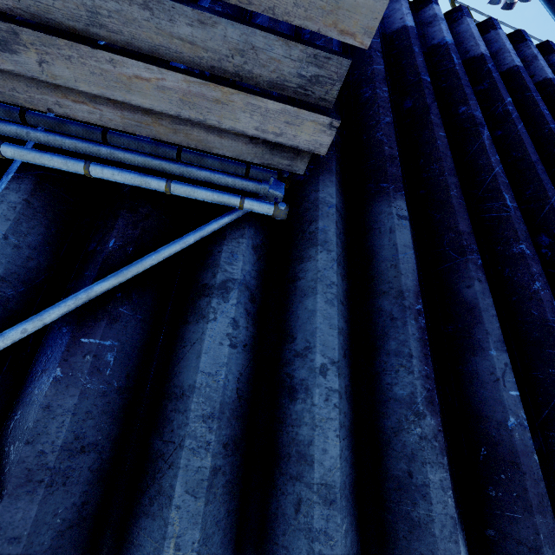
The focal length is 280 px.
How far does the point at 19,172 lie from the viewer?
4.26 ft

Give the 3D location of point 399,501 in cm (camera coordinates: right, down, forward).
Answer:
(51, 94, 117)

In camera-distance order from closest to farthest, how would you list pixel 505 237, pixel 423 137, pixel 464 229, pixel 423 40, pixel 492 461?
pixel 492 461
pixel 464 229
pixel 505 237
pixel 423 137
pixel 423 40

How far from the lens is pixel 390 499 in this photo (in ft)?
3.88

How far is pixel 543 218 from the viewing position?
2240mm

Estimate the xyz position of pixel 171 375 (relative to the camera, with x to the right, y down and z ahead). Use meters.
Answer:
(-0.45, 0.42, 1.18)

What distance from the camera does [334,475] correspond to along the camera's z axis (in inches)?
42.4

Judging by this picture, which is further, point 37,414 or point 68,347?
point 68,347

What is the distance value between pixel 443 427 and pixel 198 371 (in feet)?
3.84

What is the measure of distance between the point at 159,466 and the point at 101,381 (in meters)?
0.39

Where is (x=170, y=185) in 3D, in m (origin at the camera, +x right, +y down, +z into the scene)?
(-0.50, -0.43, 1.30)

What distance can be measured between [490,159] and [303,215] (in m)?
1.84

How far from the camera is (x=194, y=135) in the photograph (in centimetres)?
126

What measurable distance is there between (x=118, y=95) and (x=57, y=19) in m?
0.24

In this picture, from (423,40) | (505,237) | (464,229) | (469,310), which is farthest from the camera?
(423,40)

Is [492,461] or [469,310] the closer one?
[492,461]

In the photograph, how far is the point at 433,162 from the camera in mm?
2180

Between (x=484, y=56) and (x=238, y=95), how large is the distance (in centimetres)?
386

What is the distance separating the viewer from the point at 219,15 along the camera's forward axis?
0.87m

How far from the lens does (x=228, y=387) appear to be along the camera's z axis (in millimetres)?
1144

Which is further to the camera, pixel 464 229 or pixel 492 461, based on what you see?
pixel 464 229

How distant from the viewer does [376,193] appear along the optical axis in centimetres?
190

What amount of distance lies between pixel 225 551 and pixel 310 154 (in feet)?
5.32
